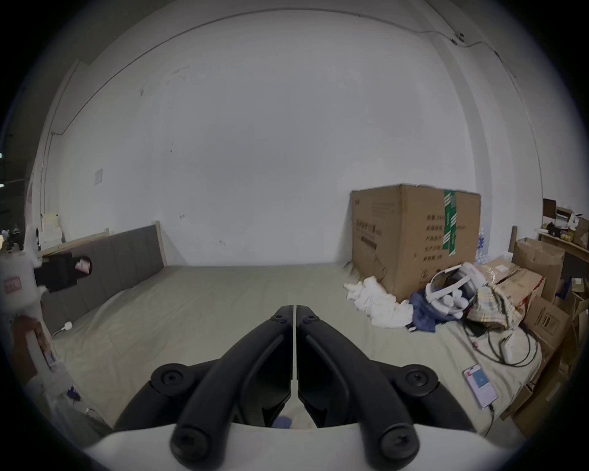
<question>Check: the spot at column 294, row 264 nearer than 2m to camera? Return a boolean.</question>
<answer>True</answer>
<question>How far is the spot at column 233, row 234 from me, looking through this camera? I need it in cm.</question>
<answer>Its depth is about 119.4cm.</answer>
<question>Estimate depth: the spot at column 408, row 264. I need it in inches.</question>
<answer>Roughly 22.4in from the viewpoint.</answer>
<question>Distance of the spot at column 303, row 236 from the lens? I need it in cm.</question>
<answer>Close to 119.2cm.</answer>
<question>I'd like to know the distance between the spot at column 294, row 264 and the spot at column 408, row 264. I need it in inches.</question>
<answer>Straight line: 31.2in.</answer>
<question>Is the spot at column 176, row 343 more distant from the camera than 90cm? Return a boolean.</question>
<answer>False</answer>
